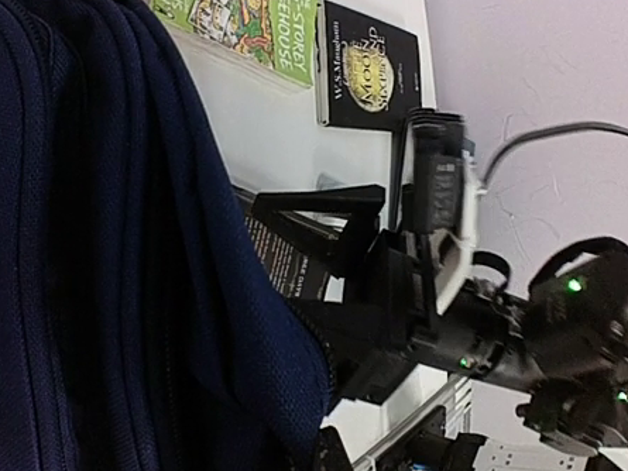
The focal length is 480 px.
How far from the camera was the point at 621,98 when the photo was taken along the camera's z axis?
58.9 centimetres

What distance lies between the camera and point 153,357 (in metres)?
0.11

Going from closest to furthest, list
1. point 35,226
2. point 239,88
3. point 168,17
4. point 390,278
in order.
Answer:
point 35,226 → point 390,278 → point 168,17 → point 239,88

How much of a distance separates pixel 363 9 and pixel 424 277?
0.49m

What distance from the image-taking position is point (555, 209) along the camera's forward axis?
69.3 cm

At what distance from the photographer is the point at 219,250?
9.3 cm

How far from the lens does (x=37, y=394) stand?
3.99 inches

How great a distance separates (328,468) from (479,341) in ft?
0.63

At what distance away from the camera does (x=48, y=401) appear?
0.10 m

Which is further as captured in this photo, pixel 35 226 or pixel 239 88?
pixel 239 88

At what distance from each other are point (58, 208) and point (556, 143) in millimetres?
725

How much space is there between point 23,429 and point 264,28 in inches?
16.82

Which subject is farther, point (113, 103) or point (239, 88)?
point (239, 88)

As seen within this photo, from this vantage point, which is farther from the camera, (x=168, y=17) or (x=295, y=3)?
(x=295, y=3)

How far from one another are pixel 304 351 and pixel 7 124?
0.09 metres

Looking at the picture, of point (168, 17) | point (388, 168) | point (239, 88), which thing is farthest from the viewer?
point (388, 168)

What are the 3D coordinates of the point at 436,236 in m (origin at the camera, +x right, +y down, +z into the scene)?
(0.056, 0.001, 0.217)

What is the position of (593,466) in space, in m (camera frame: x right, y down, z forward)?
(0.300, 0.255, 0.421)

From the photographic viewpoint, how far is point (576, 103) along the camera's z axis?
0.64 meters

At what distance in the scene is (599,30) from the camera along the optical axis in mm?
586

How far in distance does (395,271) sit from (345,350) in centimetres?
4.9

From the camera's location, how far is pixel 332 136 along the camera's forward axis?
1.849 feet

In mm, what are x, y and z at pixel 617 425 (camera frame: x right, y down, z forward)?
(193, 125, 251)
